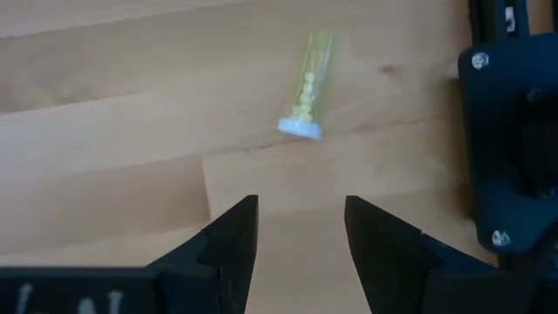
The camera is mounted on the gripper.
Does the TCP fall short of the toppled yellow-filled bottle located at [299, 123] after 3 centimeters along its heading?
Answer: Yes
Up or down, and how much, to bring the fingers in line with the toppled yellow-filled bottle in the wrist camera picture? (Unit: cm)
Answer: It's 1.1 centimeters up.
